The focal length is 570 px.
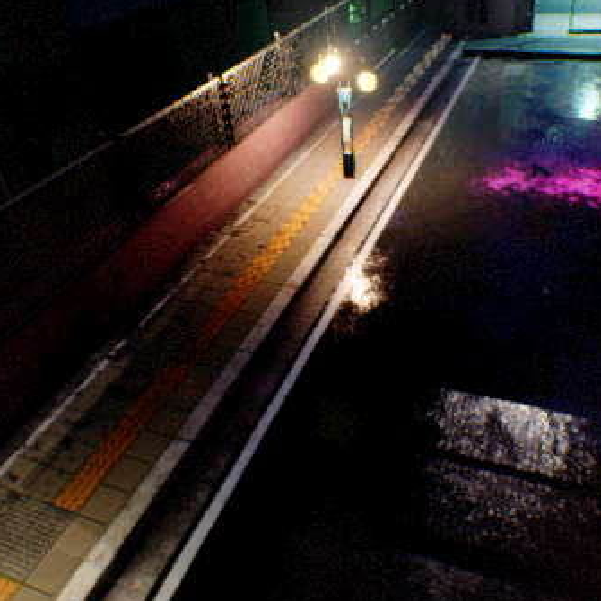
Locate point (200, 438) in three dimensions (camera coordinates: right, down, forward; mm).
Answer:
(-1049, 1449, 6300)

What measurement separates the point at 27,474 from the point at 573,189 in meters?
9.35

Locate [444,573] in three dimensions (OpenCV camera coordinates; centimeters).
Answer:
(124, 232, 500)

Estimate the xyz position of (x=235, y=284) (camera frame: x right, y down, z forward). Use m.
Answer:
(-0.90, -0.26, 8.31)

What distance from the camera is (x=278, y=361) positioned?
726 cm

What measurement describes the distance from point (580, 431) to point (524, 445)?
64cm

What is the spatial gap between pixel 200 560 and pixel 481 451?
2.92 meters

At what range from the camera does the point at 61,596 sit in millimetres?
5062

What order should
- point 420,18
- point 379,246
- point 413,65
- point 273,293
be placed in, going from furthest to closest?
1. point 420,18
2. point 413,65
3. point 379,246
4. point 273,293

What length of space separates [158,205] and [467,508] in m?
5.48

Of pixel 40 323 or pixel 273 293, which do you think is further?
pixel 273 293

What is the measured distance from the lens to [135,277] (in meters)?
7.93

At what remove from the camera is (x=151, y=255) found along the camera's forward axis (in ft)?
26.8

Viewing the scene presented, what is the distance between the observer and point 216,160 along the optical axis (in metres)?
9.14

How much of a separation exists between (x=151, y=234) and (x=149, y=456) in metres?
3.24

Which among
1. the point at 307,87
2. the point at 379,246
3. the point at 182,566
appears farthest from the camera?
the point at 307,87

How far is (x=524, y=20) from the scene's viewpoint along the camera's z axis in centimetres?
1741

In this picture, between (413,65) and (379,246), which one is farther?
(413,65)

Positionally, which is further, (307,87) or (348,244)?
(307,87)

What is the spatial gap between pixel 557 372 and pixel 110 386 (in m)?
5.24

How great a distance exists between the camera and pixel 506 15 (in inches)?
680

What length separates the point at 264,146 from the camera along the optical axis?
10595 millimetres

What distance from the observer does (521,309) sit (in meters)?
7.55
